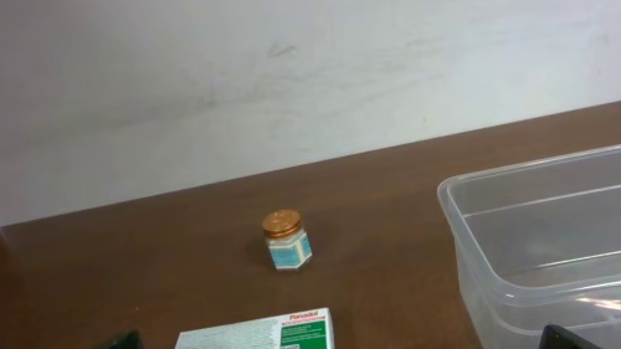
Relative to the container near (596, 231), which way is the small gold-lidded jar in the photo: right or left?
Answer: Left.
The small gold-lidded jar narrower than 0.02 m?
Answer: No.
